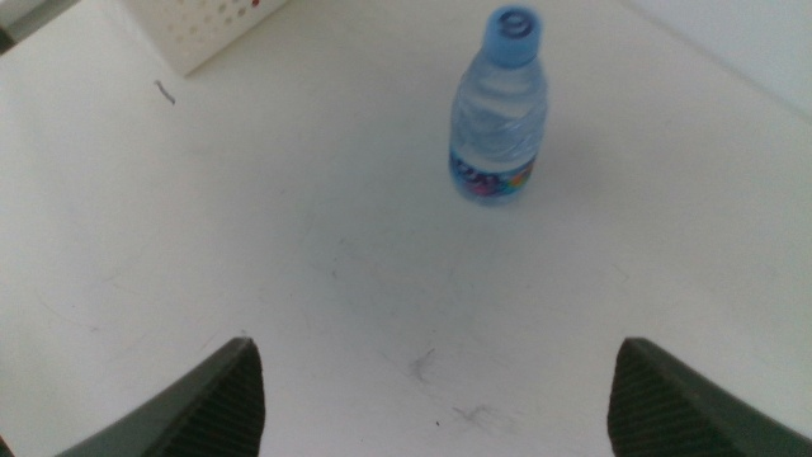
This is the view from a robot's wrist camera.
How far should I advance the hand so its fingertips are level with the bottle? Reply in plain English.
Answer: It's 242mm.
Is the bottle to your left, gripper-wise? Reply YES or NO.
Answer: NO.
